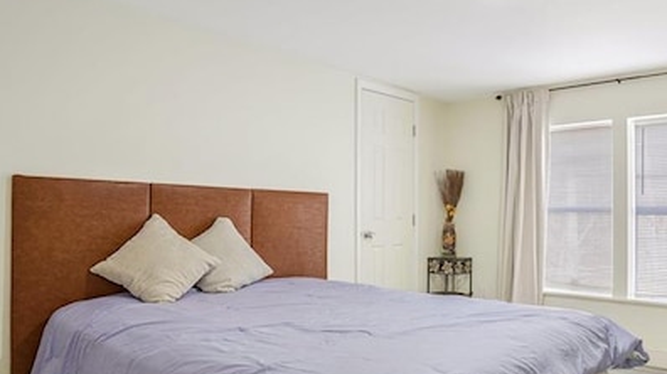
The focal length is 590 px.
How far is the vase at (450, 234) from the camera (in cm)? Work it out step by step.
Endpoints: (448, 216), (448, 256)
Actual size ≈ 38.8 cm
Apparent size = 256 − 216 = 40 px
Distance = focal length × actual size ÷ apparent size = 590 × 38.8 ÷ 40 = 572.3 cm
